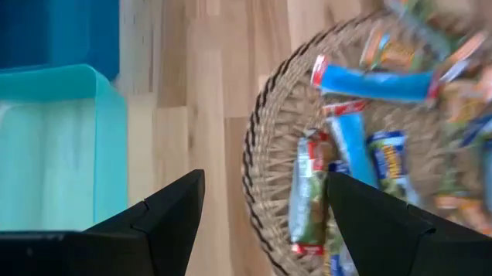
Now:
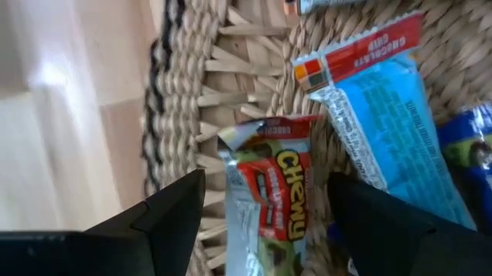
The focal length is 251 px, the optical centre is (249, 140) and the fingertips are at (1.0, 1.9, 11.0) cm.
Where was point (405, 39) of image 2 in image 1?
[360, 107]
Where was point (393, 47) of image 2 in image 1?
[355, 109]
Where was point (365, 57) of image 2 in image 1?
[346, 110]
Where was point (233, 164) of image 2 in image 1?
[304, 142]
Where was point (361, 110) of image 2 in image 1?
[343, 127]
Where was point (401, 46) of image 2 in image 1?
[358, 109]
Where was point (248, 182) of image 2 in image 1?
[309, 150]
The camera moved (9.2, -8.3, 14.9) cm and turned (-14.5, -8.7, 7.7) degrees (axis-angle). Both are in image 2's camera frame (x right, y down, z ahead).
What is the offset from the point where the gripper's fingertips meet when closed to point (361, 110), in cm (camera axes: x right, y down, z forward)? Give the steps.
Match in image 1: (343, 127)
Lens distortion: small
Without the rotation = (343, 127) rotated by (14.5, 8.7, -7.7) degrees = (389, 40)
Disparity in y = 40 − 110 = -70 px
Pixels from centre = 40 − 140 = -100 px
Depth = (focal length × move down − pixels from centre × move ahead) ÷ disparity = (251 × (-8.3) − (-100) × 14.9) ÷ (-70) = (-2083.3 − (-1490)) ÷ (-70) = -593.3 ÷ (-70) = 8.5 cm
Right of the camera = (x − centre x) × depth ÷ focal length = (361 − 249) × 8.5 ÷ 251 = 3.8 cm
Down from the camera = (y − centre y) × depth ÷ focal length = (110 − 140) × 8.5 ÷ 251 = -1.0 cm
Offset = (right, down, depth) − fingertips = (3.8, -1.0, 8.5) − (1.0, 1.9, 11.0) = (2.8, -2.9, -2.5) cm
Is that point where the fingertips would close? no
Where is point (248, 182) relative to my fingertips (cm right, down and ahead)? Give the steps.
Match in image 1: (309, 150)
Lens distortion: small
Without the rotation = (309, 150) rotated by (14.5, 8.7, -7.7) degrees = (350, 73)
Disparity in y = 73 − 182 = -109 px
Pixels from centre = 73 − 140 = -67 px
Depth = (focal length × move down − pixels from centre × move ahead) ÷ disparity = (251 × (-8.3) − (-67) × 14.9) ÷ (-109) = (-2083.3 − (-998.3)) ÷ (-109) = -1085 ÷ (-109) = 10.0 cm
Right of the camera = (x − centre x) × depth ÷ focal length = (248 − 249) × 10.0 ÷ 251 = 0.0 cm
Down from the camera = (y − centre y) × depth ÷ focal length = (182 − 140) × 10.0 ÷ 251 = 1.7 cm
Offset = (right, down, depth) − fingertips = (0.0, 1.7, 10.0) − (1.0, 1.9, 11.0) = (-1.0, -0.2, -1.0) cm
Is that point where the fingertips would close? yes
